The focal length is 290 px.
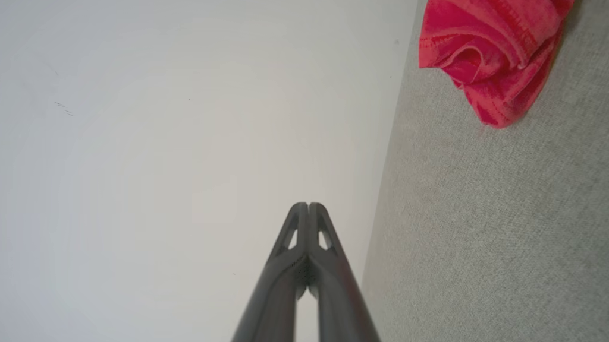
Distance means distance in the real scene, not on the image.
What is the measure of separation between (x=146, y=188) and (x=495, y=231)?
696 mm

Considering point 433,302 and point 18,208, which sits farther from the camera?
point 18,208

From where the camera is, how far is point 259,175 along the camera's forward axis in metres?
0.680

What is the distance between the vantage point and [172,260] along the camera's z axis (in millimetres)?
788

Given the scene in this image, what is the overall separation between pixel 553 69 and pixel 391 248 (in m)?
0.286

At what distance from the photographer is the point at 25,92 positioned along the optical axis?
22.33 inches

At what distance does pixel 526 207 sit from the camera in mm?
161

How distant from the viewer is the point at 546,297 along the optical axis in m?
0.150

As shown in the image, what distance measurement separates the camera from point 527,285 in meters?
0.162

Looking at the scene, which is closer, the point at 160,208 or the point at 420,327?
the point at 420,327

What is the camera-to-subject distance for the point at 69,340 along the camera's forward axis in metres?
0.945

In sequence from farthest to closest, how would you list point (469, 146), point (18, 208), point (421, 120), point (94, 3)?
1. point (18, 208)
2. point (94, 3)
3. point (421, 120)
4. point (469, 146)

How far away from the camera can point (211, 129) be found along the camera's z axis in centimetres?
62.2

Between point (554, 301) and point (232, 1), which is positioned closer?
point (554, 301)

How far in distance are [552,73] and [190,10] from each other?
0.549 m

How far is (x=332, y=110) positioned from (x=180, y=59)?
1.038ft

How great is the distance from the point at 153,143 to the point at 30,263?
1.777ft

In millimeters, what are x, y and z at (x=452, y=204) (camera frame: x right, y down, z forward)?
(118, 27, 233)

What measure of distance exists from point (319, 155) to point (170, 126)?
325 mm

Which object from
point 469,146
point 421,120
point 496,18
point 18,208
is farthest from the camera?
point 18,208

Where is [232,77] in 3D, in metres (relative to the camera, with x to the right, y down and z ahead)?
(-0.142, -0.185, 0.572)

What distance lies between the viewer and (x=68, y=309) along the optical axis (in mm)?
867

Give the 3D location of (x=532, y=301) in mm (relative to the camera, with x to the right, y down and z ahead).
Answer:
(125, 72, 159)
